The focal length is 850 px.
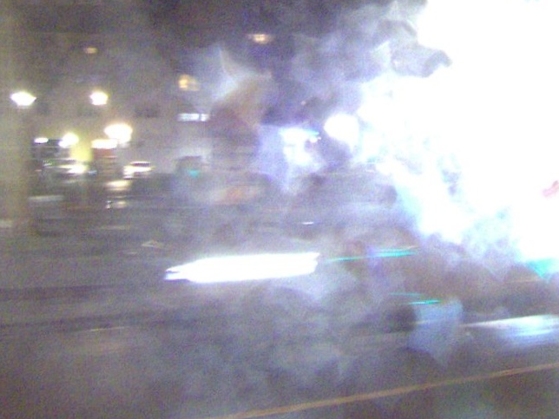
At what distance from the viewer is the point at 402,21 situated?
59.0 ft

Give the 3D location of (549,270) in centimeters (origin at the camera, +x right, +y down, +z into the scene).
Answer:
(240, 52, 744)

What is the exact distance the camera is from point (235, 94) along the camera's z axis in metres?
16.2

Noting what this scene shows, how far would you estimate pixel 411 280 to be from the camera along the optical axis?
22.5 ft

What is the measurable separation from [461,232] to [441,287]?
0.50 metres

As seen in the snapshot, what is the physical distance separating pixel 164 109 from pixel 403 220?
74.1 m

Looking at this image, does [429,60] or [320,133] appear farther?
[320,133]

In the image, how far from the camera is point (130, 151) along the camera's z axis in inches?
3144

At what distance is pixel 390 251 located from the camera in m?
6.68

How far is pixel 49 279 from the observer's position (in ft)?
36.0

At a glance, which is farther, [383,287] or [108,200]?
[108,200]

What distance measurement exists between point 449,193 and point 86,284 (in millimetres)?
5504

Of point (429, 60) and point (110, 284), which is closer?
point (110, 284)

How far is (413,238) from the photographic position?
6.82 m

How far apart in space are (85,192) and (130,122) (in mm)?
58389

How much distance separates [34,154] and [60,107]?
67217 millimetres

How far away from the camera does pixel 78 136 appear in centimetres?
8064

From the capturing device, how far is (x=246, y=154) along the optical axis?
1660 centimetres

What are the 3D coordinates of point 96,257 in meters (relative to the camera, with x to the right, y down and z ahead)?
(-2.47, 0.61, 12.16)

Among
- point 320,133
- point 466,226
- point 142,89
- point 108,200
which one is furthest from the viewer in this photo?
point 142,89

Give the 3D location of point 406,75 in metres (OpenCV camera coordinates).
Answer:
(2.62, -2.64, 17.29)

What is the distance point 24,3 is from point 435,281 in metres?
10.7

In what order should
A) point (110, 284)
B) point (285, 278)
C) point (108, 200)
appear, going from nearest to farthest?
point (285, 278)
point (110, 284)
point (108, 200)
